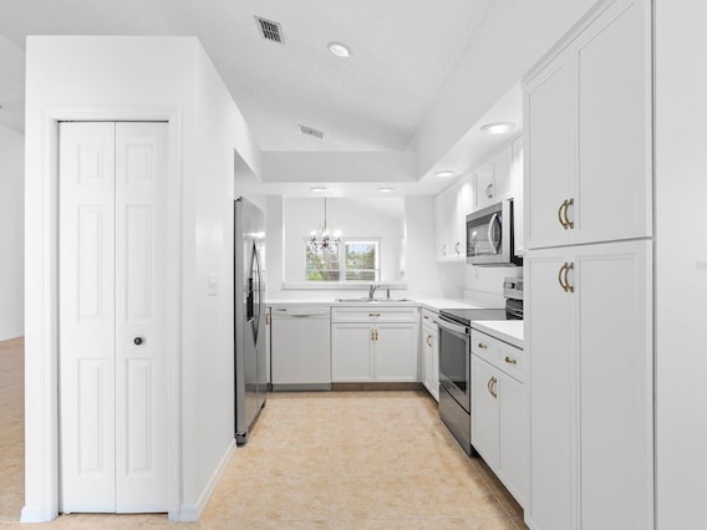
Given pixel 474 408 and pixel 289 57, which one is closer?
pixel 474 408

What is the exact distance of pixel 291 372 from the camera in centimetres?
439

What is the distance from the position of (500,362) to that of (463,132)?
149cm

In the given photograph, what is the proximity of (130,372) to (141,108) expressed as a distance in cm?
130

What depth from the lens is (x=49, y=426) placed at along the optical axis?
2.07 m

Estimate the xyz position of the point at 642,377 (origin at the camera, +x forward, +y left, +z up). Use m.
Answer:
(1.24, -0.82, -0.32)

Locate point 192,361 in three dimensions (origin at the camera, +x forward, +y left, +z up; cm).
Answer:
(211, 80, -48)

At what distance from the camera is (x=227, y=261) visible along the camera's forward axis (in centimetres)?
277

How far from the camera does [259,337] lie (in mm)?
3656

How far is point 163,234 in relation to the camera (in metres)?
2.13

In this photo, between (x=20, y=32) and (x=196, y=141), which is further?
(x=20, y=32)

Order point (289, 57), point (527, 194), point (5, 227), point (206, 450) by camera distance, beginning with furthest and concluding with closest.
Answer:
1. point (5, 227)
2. point (289, 57)
3. point (206, 450)
4. point (527, 194)

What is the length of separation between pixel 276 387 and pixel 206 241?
2532 mm

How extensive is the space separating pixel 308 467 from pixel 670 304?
87.8 inches

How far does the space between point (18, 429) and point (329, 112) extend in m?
3.67

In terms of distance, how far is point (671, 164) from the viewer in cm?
120

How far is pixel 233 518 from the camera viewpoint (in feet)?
7.00

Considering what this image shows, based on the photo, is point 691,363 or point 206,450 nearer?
point 691,363

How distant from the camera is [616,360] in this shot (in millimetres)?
1344

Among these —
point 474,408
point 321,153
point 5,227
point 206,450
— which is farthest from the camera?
point 5,227

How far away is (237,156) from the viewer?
3.14 meters

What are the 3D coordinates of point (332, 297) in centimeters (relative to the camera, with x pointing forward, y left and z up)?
(502, 24, -38)

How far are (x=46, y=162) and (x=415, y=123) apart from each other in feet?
9.97
